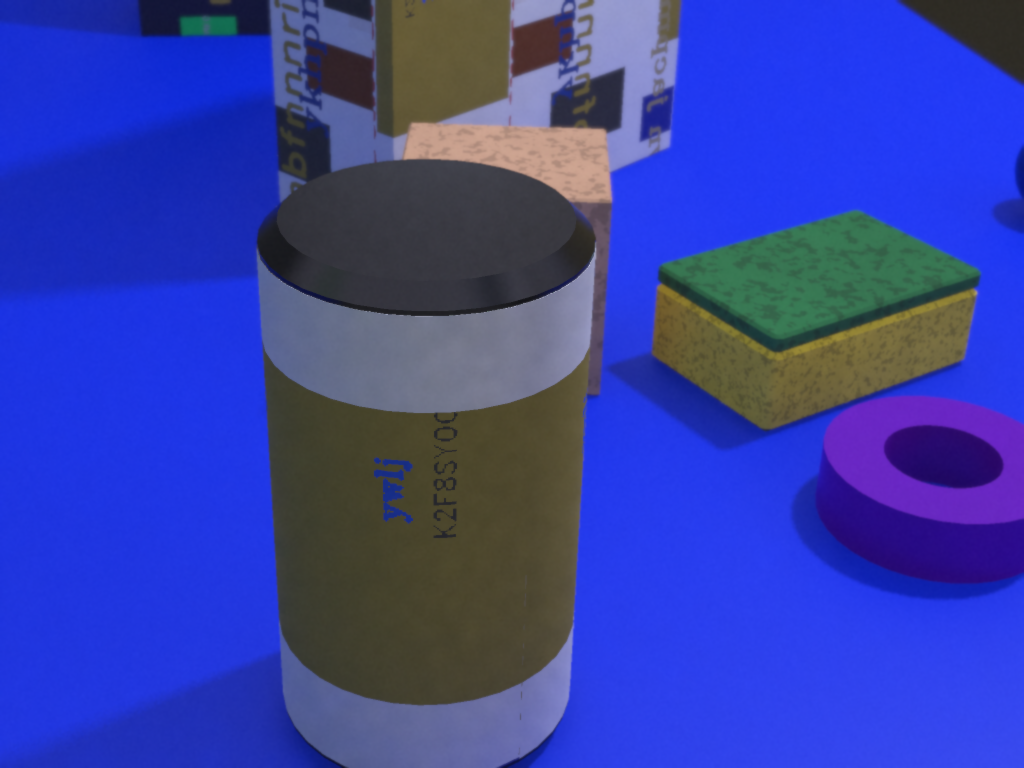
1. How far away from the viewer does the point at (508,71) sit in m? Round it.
0.57
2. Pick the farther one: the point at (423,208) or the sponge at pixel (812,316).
sponge at pixel (812,316)
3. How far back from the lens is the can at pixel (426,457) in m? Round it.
0.29
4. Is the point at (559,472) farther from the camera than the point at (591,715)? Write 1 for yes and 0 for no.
0
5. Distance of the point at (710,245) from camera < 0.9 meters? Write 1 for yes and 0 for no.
1
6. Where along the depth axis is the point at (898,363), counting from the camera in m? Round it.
0.49
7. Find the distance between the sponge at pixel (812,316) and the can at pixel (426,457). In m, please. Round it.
0.20
